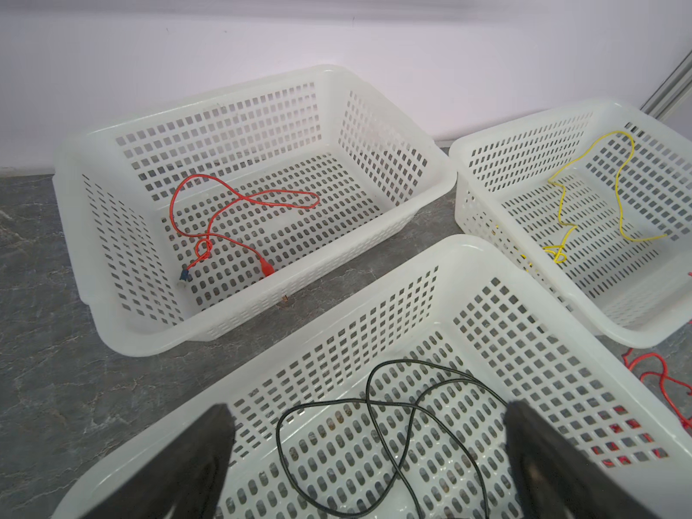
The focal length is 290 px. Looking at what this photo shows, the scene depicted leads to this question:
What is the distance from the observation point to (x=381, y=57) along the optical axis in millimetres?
414

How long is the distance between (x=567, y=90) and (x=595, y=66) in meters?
0.048

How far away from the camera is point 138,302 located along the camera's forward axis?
0.252 m

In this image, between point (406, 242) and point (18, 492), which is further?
point (406, 242)

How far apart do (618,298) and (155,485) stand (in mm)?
491

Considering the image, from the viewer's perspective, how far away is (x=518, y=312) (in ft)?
0.833

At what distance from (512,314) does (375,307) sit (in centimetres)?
13.3

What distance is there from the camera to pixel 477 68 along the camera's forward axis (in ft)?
1.473

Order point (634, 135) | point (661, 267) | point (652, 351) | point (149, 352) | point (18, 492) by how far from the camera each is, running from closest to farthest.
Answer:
point (149, 352) → point (18, 492) → point (652, 351) → point (661, 267) → point (634, 135)

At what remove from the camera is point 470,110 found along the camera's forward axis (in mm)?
507

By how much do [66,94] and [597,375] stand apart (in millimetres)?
633

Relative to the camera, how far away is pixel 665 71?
1.674 ft

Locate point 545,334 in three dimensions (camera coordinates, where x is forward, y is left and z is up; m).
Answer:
(0.240, -0.172, -0.060)

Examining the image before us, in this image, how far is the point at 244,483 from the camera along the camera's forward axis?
25.0 centimetres

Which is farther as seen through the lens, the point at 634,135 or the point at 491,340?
the point at 634,135

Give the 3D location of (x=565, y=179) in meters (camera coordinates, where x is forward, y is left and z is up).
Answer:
(0.468, -0.372, 0.126)

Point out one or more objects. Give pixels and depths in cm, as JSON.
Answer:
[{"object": "side basket", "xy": [526, 121], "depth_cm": 37.1}]

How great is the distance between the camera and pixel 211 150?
1.277ft
